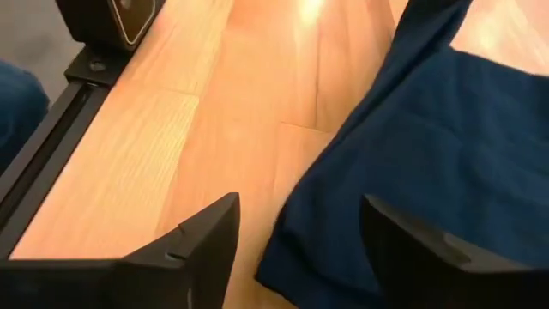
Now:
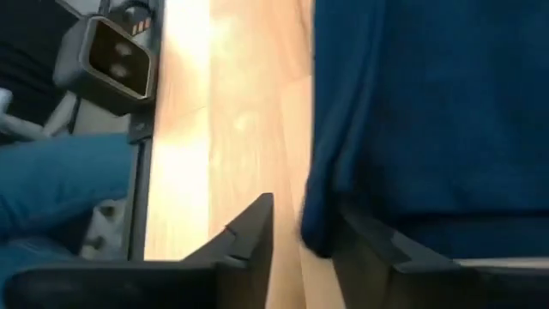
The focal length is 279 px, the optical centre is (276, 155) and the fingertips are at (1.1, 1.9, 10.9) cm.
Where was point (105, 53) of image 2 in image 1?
out of view
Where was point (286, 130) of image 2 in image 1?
[279, 165]
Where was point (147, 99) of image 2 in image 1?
[132, 46]
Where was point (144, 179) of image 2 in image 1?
[71, 130]
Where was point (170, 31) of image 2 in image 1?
[179, 1]
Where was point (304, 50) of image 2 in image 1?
[312, 105]
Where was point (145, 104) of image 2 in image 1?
[125, 50]
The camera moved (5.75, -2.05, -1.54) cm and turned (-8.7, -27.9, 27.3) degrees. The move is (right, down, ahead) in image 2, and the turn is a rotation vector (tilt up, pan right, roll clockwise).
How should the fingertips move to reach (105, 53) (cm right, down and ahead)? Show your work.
In image 1: out of view, so can't triangulate
Depth by eye ~ 16.7 cm
Right of the camera ~ -10.4 cm
Down from the camera ~ -6.2 cm
Offset = (right, down, depth) - fingertips = (-10.4, -6.2, 16.7) - (1.1, 1.9, 10.9) = (-11.5, -8.1, 5.8) cm
If I closed now, would that point be between the fingertips? no
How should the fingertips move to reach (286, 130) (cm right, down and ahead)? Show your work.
In image 1: (279, 165)
Lens distortion: small
Without the rotation = (279, 165) rotated by (8.7, 27.9, -27.3) degrees = (417, 83)
Shift in x = 417 - 286 = 131 px
Pixels from centre = 417 - 276 = 141 px
Depth = (focal length * move right - pixels from centre * move ahead) / shift = (279 * 5.75 - 141 * (-1.54)) / 131 = (1604.25 - (-217.14)) / 131 = 1821.39 / 131 = 13.9 cm
Right of the camera = (x - centre x) * depth / focal length = (286 - 276) * 13.9 / 279 = 0.5 cm
Down from the camera = (y - centre y) * depth / focal length = (130 - 155) * 13.9 / 279 = -1.2 cm
Offset = (right, down, depth) - fingertips = (0.5, -1.2, 13.9) - (1.1, 1.9, 10.9) = (-0.6, -3.1, 3.0) cm
If I closed now, would that point be between the fingertips? no
